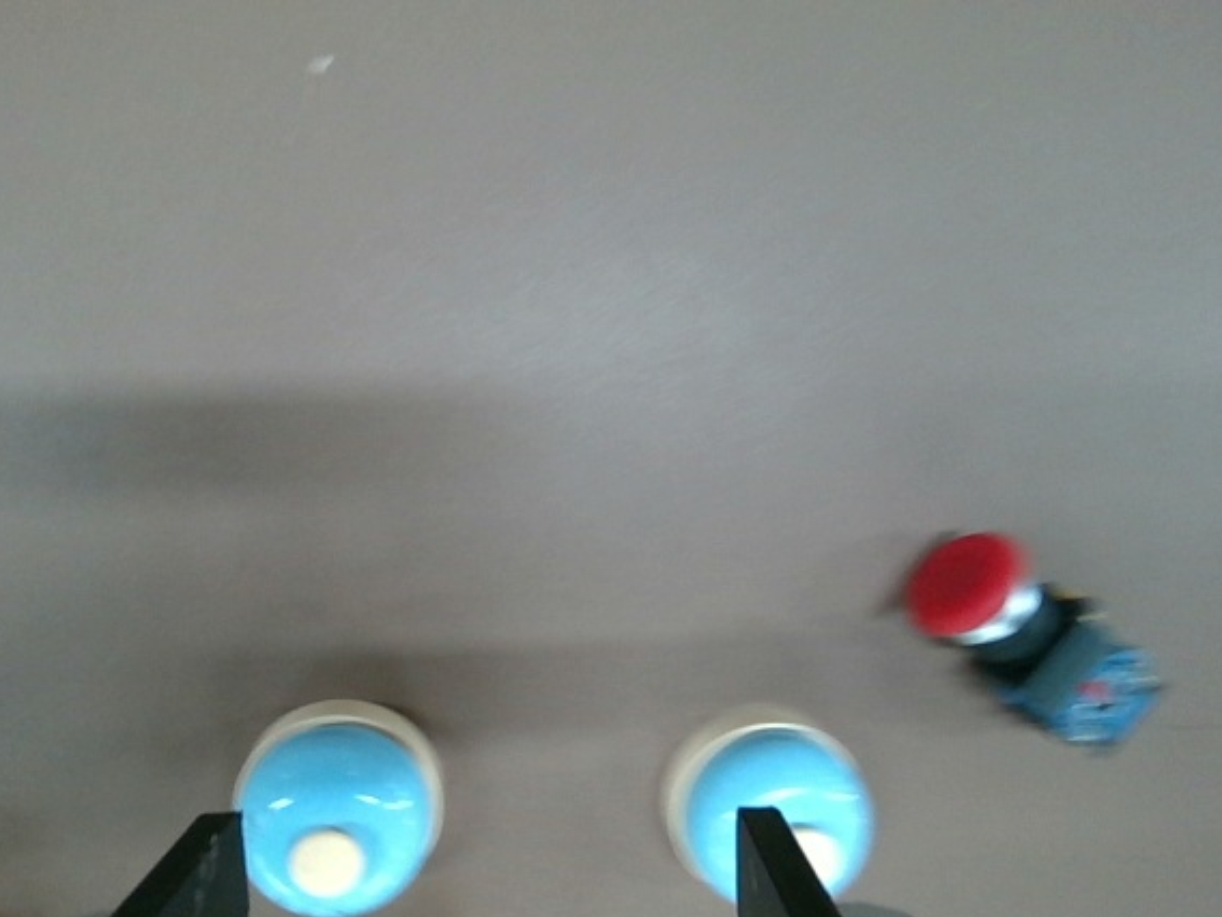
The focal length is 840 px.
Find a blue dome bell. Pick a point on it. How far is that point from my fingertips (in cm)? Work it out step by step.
Where the fingertips would meet: pixel (490, 823), depth ≈ 16.4 cm
Blue dome bell: pixel (340, 812), depth ≈ 23.1 cm
Forward = object depth − fingertip depth = 23.1 − 16.4 = 6.7 cm
Right of the fingertips ≈ -4.6 cm
Down from the fingertips ≈ 2.2 cm
Distance = √(forward² + right² + down²) = √(6.7² + (-4.6)² + 2.2²) = 8.4 cm
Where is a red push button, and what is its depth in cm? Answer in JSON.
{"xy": [971, 586], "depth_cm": 25.3}
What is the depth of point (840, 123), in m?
0.251
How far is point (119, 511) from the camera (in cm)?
24.9
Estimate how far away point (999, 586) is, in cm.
24.6
